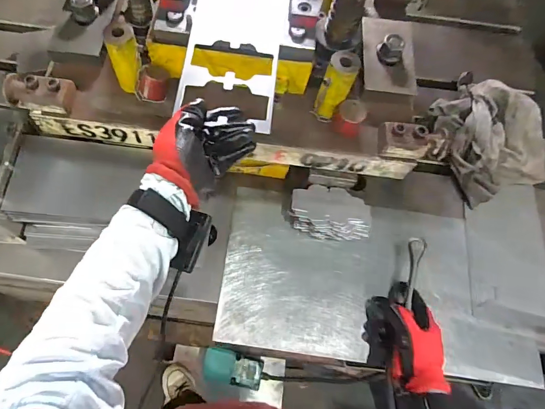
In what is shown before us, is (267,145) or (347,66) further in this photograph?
(267,145)

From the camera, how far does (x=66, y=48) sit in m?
0.548

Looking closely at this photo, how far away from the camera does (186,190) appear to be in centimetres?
38.6

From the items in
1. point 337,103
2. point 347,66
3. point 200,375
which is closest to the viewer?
point 347,66

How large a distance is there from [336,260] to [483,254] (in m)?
0.254

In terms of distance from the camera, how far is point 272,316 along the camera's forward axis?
1.900 feet

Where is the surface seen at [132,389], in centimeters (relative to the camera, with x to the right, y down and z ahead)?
(-46.8, 61.8, 120.3)

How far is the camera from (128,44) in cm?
48.8

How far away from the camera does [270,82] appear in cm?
47.9

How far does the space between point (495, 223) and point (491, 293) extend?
0.126 metres

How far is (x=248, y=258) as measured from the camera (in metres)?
0.609

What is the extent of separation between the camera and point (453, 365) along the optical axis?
1.985 ft

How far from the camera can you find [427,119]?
75.6 cm

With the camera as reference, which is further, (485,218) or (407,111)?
(485,218)

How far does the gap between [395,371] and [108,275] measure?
40.4 centimetres

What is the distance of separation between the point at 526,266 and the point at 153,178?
0.636m

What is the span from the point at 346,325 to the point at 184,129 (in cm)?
39.3

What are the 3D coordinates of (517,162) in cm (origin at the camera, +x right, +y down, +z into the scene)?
(43.9, -7.6, 71.8)

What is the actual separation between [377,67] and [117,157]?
0.429m

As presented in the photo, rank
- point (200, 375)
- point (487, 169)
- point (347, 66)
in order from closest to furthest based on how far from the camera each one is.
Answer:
1. point (347, 66)
2. point (487, 169)
3. point (200, 375)

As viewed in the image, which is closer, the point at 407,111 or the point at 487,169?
the point at 407,111

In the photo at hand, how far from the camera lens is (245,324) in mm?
566

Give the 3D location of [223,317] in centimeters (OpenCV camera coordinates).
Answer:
(-7.7, 17.3, 56.3)
